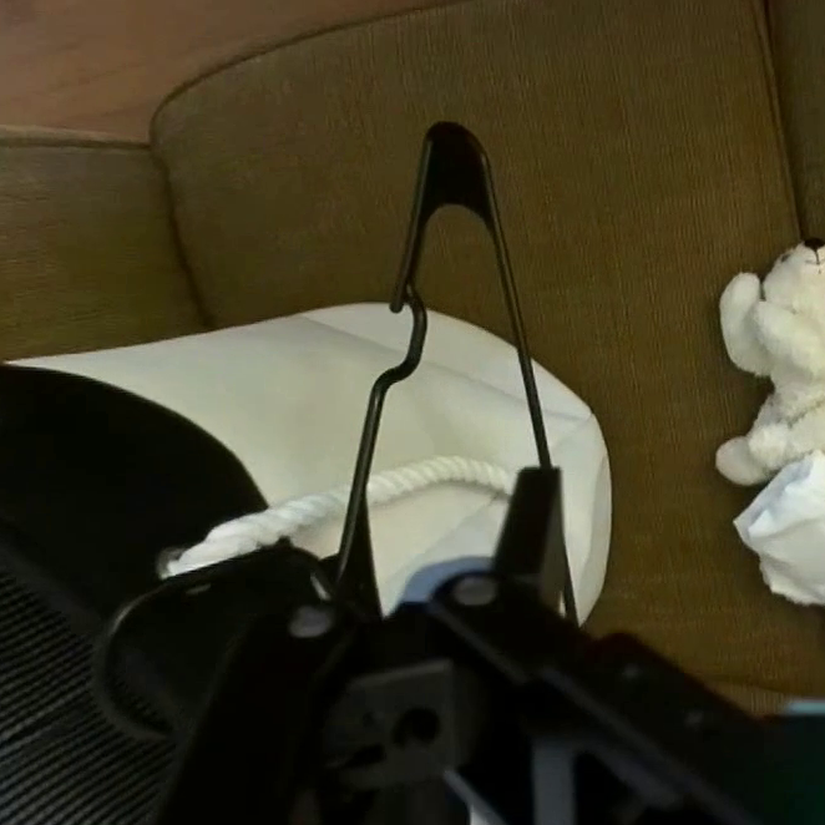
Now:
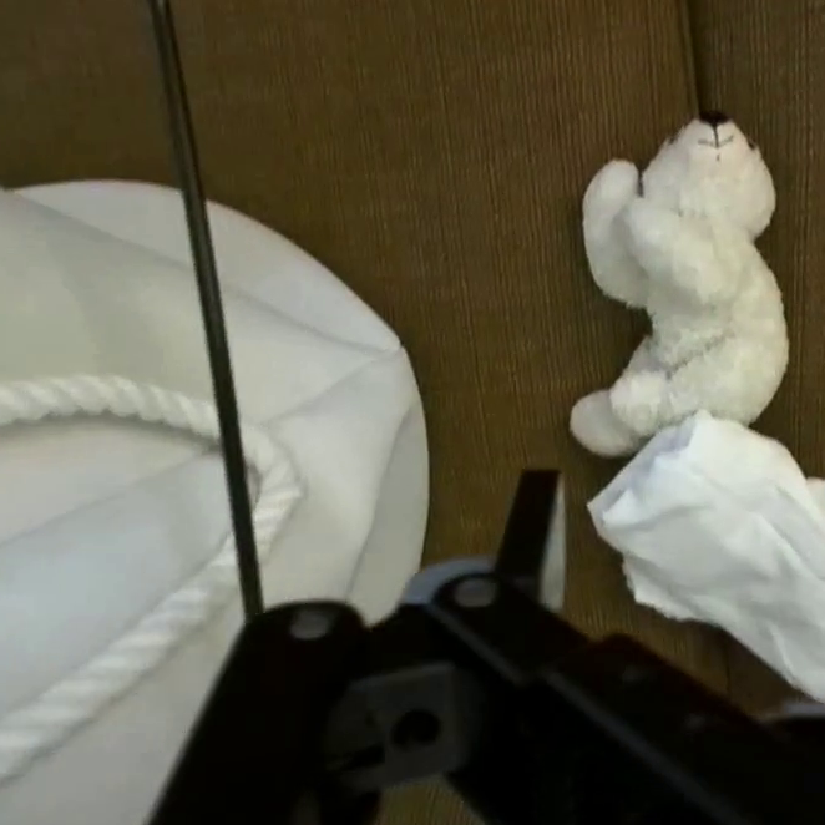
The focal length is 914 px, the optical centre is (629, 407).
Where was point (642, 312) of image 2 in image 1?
[767, 379]
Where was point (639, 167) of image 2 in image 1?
[760, 278]
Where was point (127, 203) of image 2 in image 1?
[389, 321]
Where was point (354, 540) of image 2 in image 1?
[583, 557]
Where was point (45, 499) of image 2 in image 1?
[428, 535]
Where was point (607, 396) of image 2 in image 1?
[744, 442]
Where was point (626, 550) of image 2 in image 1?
[764, 553]
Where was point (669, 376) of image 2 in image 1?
[791, 426]
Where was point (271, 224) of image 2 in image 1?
[488, 329]
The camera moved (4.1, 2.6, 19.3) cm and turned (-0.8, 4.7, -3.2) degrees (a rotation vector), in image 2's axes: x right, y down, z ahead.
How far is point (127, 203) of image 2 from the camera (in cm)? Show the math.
Same point in image 1: (389, 321)
Lens distortion: small
Without the rotation = (389, 321) rotated by (0.8, -4.7, 3.2) degrees = (312, 290)
Parallax in x = 312 - 127 = 185 px
Pixels from centre = 312 - 629 = -317 px
Depth = (focal length · move right - pixels from centre · move ahead) / parallax = (914 · 4.1 - (-317) · 19.3) / 185 = (3747.4 - (-6118.1)) / 185 = 9865.5 / 185 = 53.3 cm
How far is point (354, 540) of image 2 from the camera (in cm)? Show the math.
Same point in image 1: (583, 557)
Lens distortion: small
Without the rotation = (583, 557) rotated by (0.8, -4.7, 3.2) degrees = (500, 540)
Parallax in x = 500 - 354 = 146 px
Pixels from centre = 500 - 629 = -129 px
Depth = (focal length · move right - pixels from centre · move ahead) / parallax = (914 · 4.1 - (-129) · 19.3) / 146 = (3747.4 - (-2489.7)) / 146 = 6237.1 / 146 = 42.7 cm
